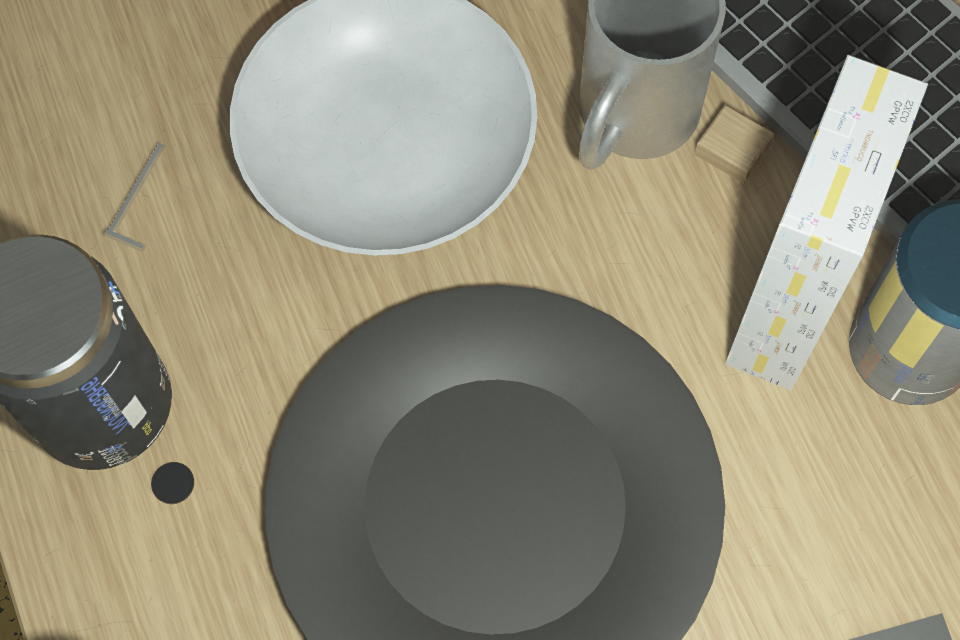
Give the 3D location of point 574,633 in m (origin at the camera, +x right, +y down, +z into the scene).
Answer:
(0.047, 0.156, 0.817)

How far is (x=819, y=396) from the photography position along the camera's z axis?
0.867 metres

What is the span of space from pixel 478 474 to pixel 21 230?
289mm

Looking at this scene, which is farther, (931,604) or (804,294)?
(931,604)

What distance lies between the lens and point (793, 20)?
0.930 meters

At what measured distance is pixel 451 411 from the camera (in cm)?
86.2

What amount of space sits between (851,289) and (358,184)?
0.902 ft

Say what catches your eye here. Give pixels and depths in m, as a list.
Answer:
- jar [76,356]: 0.726 m
- box [827,220]: 0.701 m

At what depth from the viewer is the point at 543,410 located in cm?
86.2

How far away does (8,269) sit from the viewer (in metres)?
0.740

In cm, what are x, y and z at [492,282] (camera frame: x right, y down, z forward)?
(0.7, -2.0, 89.2)

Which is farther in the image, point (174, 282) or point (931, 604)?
point (174, 282)

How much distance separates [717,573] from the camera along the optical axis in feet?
2.737

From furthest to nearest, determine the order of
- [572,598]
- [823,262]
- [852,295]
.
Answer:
[852,295] → [572,598] → [823,262]

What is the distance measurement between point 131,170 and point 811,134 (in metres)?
0.378

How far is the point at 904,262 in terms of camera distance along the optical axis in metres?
0.763

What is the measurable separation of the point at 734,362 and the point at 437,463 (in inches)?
6.49

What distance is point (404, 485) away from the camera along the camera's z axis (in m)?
0.848
